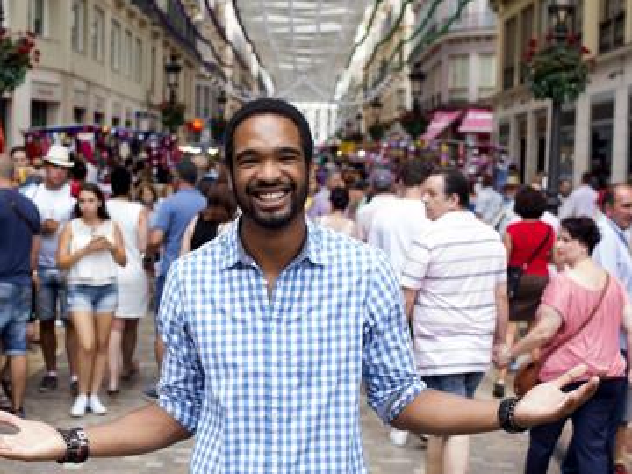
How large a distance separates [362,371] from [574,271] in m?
3.01

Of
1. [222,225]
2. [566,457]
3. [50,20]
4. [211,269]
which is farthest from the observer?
[50,20]

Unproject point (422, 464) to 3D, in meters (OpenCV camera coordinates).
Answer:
(0.72, 1.54, 6.64)

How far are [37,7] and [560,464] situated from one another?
1109 inches

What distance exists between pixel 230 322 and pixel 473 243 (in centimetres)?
330

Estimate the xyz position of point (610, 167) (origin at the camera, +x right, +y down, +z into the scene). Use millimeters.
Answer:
(8210, -1936, 27674)

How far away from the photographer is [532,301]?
8517 millimetres

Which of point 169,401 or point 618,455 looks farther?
point 618,455

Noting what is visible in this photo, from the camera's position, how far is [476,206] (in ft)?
44.6

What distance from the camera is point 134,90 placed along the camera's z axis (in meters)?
44.4

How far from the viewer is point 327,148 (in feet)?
225

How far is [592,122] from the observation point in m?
29.5

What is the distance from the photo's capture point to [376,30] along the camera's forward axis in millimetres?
79516

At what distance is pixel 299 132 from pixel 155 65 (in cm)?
4920

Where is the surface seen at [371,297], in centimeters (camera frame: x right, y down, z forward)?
(14, 15, 242)

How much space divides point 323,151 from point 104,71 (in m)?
25.9

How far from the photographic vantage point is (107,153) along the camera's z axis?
66.9 ft

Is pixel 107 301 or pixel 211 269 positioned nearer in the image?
pixel 211 269

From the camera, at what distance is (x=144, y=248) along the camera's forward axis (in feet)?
26.7

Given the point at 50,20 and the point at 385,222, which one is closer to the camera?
the point at 385,222

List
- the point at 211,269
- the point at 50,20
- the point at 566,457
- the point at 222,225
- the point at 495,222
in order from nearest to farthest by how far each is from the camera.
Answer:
the point at 211,269 < the point at 566,457 < the point at 222,225 < the point at 495,222 < the point at 50,20

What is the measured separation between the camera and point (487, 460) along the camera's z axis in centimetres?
676

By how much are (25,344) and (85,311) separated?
1.65ft
